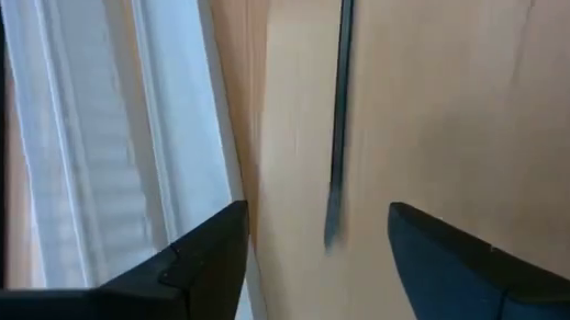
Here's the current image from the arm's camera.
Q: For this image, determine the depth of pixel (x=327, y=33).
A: 14.7 cm.
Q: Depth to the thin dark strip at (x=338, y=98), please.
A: 14.6 cm.
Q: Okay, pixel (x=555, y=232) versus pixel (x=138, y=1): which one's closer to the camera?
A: Pixel (x=555, y=232).
